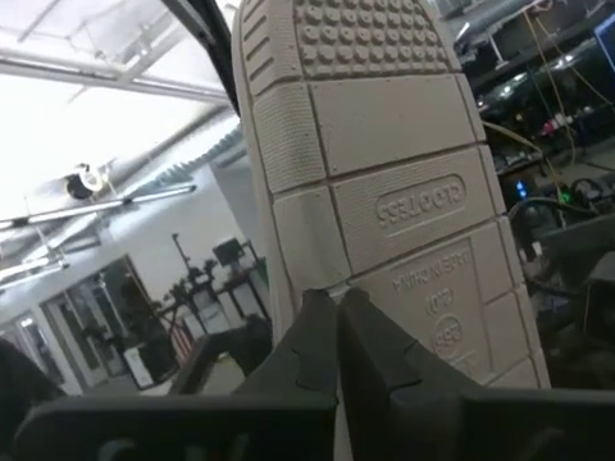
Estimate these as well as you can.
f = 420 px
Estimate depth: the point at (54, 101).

133.1 inches

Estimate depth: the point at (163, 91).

148.6 inches

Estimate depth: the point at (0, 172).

144.9 inches

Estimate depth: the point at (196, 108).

182.6 inches

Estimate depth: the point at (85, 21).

113.6 inches

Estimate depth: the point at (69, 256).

186.1 inches

